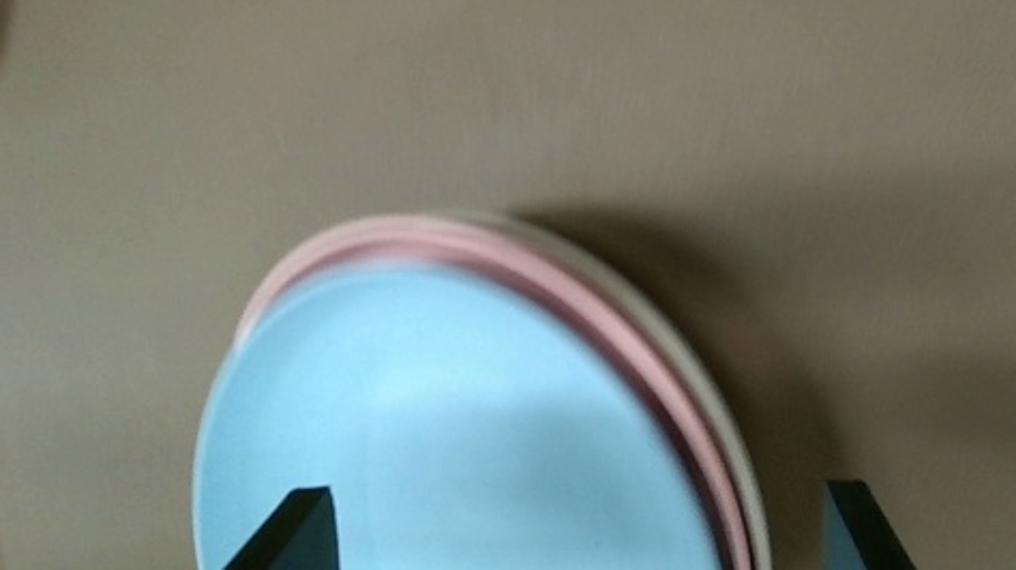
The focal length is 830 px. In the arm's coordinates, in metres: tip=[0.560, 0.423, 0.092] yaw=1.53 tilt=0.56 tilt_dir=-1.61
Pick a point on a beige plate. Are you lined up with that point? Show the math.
Beige plate: pixel (751, 491)
Going straight down, the gripper lands at: (756, 376)
Offset right in the picture ≈ 0.003 m
Offset up in the picture ≈ -0.029 m
Picture right, in the arm's axes = (cos(yaw), sin(yaw)) = (cos(1.53), sin(1.53)) = (0.041, 0.999)
Picture up, in the arm's axes = (-sin(yaw), cos(yaw)) = (-0.999, 0.041)
Move = offset right * picture right + offset up * picture up = 0.003 * (0.041, 0.999) + (-0.029) * (-0.999, 0.041) = (0.029, 0.002) m
Target = tip + move = (0.560, 0.423) + (0.029, 0.002) = (0.589, 0.425) m
Distance to move = sqrt(0.029^2 + 0.002^2) = 0.029 m
Lined up (within 0.02 m)? 0.029 >= 0.02, so no
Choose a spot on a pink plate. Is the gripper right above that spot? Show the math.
Pink plate: pixel (440, 243)
Going straight down, the gripper lands at: (756, 376)
Offset right in the picture ≈ -0.080 m
Offset up in the picture ≈ 0.039 m
Picture right, in the arm's axes = (cos(yaw), sin(yaw)) = (cos(1.53), sin(1.53)) = (0.041, 0.999)
Picture up, in the arm's axes = (-sin(yaw), cos(yaw)) = (-0.999, 0.041)
Move = offset right * picture right + offset up * picture up = -0.080 * (0.041, 0.999) + 0.039 * (-0.999, 0.041) = (-0.042, -0.078) m
Target = tip + move = (0.560, 0.423) + (-0.042, -0.078) = (0.518, 0.345) m
Distance to move = sqrt((-0.042)^2 + (-0.078)^2) = 0.089 m
Lined up (within 0.02 m)? 0.089 >= 0.02, so no
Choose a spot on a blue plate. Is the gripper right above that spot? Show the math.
Blue plate: pixel (461, 496)
Going straight down, the gripper lands at: (756, 376)
Offset right in the picture ≈ -0.093 m
Offset up in the picture ≈ -0.049 m
Picture right, in the arm's axes = (cos(yaw), sin(yaw)) = (cos(1.53), sin(1.53)) = (0.041, 0.999)
Picture up, in the arm's axes = (-sin(yaw), cos(yaw)) = (-0.999, 0.041)
Move = offset right * picture right + offset up * picture up = -0.093 * (0.041, 0.999) + (-0.049) * (-0.999, 0.041) = (0.045, -0.095) m
Target = tip + move = (0.560, 0.423) + (0.045, -0.095) = (0.605, 0.328) m
Distance to move = sqrt(0.045^2 + (-0.095)^2) = 0.105 m
Lined up (within 0.02 m)? 0.105 >= 0.02, so no
